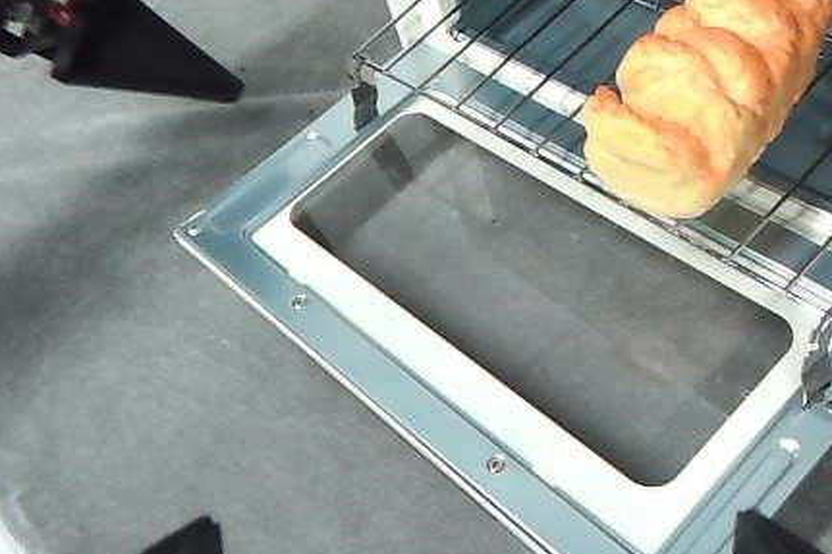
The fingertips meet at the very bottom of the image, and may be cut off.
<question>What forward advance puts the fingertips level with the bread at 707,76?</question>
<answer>0.220 m</answer>
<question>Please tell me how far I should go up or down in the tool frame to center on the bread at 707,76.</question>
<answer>up: 0.045 m</answer>
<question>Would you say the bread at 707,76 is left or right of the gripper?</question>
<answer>right</answer>
